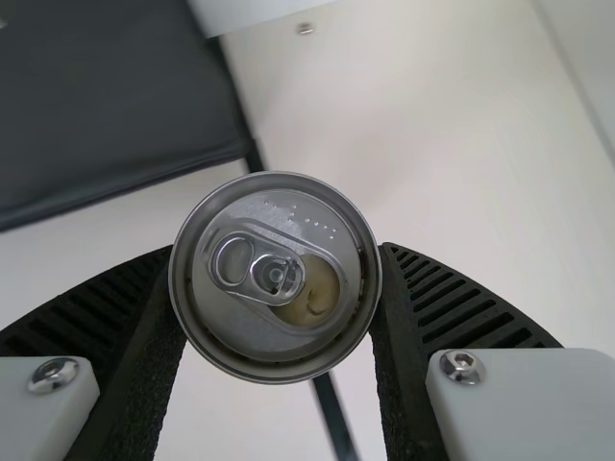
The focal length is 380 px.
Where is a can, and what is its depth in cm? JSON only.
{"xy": [276, 271], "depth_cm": 9.6}
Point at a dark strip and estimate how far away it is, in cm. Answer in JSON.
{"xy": [323, 384], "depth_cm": 30.3}
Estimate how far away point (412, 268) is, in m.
0.102
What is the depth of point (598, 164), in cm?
33.3
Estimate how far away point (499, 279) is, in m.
0.316
